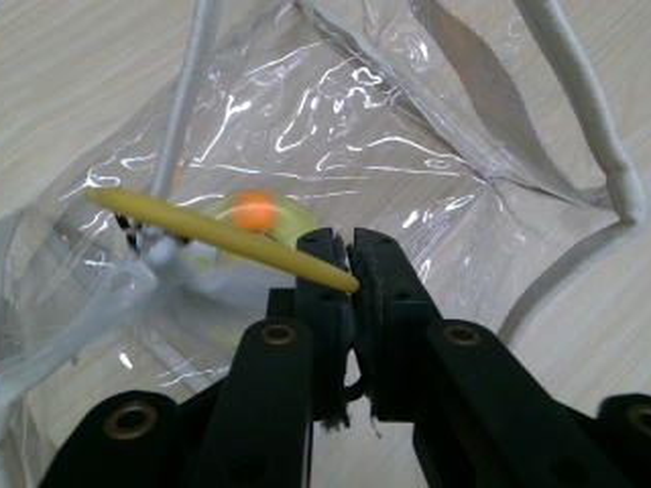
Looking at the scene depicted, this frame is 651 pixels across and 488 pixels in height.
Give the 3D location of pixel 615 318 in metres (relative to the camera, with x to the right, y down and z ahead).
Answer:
(0.206, 0.053, 0.322)

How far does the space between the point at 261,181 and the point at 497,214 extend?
0.553 ft

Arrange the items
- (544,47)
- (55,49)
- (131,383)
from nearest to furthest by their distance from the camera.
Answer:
(544,47) < (131,383) < (55,49)

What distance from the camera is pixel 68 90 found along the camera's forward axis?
0.289 m

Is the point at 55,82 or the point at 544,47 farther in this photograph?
the point at 55,82

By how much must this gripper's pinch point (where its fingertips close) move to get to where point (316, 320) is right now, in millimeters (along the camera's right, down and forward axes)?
(-6, 7, -30)

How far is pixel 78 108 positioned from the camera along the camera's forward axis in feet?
0.946

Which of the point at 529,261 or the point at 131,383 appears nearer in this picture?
the point at 131,383

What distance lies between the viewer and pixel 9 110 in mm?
282

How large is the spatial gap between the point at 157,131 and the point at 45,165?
7.6cm

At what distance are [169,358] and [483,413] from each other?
0.832 ft

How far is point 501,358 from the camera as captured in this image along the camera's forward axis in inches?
2.68

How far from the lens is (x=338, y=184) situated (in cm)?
30.6

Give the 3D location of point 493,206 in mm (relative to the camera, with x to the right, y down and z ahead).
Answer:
(119, -27, 320)

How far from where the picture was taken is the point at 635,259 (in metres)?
0.331

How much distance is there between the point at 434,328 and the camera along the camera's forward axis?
0.249ft

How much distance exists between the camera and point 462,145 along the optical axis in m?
0.320

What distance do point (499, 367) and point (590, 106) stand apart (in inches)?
3.37

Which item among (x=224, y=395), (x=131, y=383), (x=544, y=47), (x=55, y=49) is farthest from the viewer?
(x=55, y=49)

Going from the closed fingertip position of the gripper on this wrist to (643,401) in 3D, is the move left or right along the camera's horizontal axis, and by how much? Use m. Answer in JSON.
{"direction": "right", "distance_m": 0.039}

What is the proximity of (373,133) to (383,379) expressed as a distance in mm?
255

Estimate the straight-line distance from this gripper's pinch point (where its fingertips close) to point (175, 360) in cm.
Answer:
20.0

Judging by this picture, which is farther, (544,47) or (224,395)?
(544,47)

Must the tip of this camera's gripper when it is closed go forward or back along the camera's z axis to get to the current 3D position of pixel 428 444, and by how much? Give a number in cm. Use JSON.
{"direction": "back", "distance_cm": 4.0}

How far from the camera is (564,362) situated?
312 mm

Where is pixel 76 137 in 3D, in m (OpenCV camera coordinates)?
(-0.166, -0.071, 0.286)
